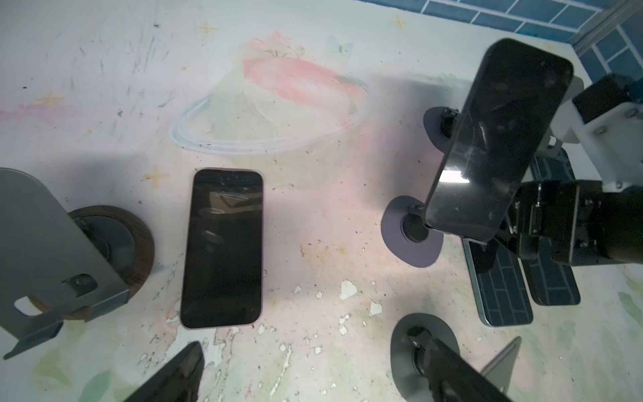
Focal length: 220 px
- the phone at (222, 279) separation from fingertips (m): 0.149
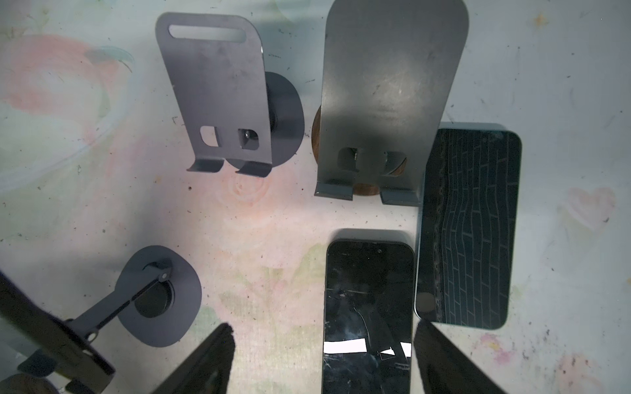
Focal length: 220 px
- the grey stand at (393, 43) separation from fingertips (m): 0.132
